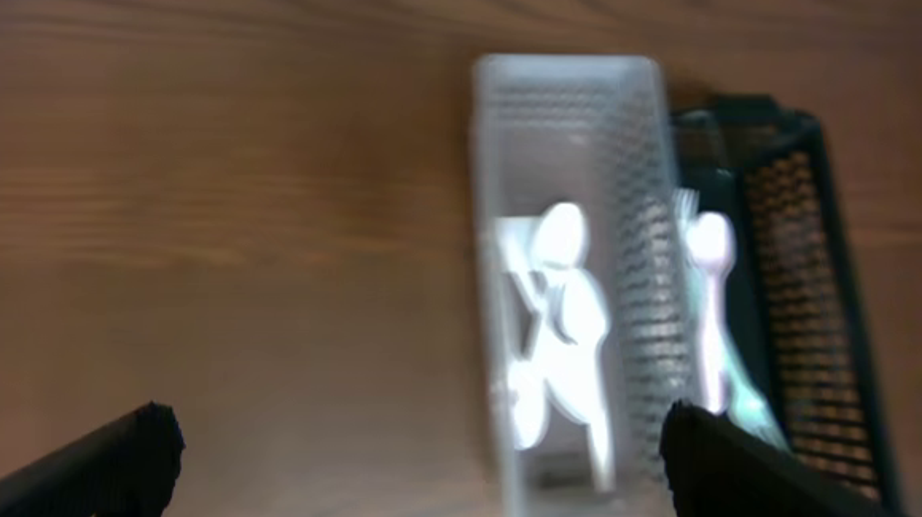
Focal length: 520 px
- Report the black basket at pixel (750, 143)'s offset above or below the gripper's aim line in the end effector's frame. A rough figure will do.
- 1 in down
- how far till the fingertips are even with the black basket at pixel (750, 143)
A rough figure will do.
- 13 in
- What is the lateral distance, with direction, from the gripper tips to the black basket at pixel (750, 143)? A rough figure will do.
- 10 in to the right
